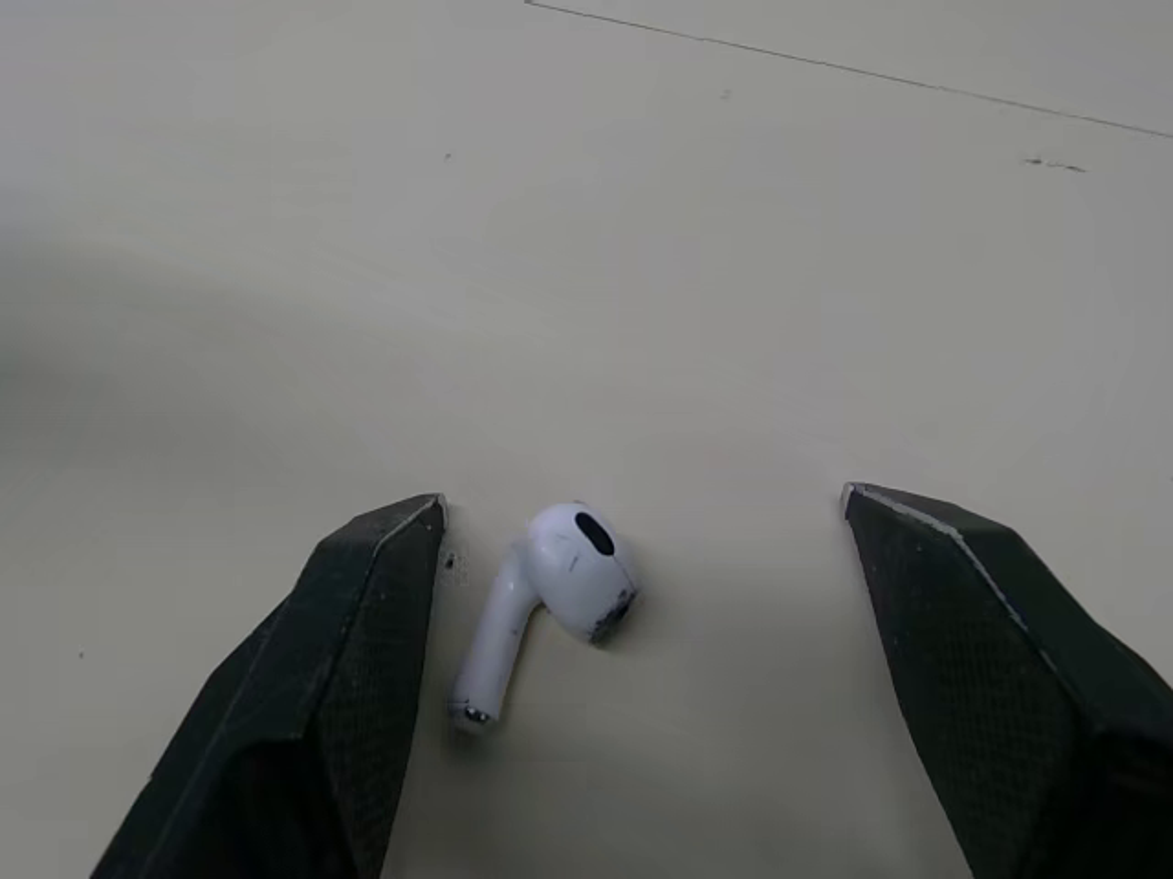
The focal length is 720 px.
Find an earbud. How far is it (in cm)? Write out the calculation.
Pixel: (569, 566)
Opposite edges: (453, 721), (611, 528)
Span in pixels = √((611 - 453)² + (721 - 528)²) = 249 px
Actual span ≈ 3.1 cm
Depth = focal length · actual span / span in pixels = 720 · 3.1 / 249 = 9.0 cm
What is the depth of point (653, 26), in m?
0.187
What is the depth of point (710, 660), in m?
0.092
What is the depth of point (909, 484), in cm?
10.4
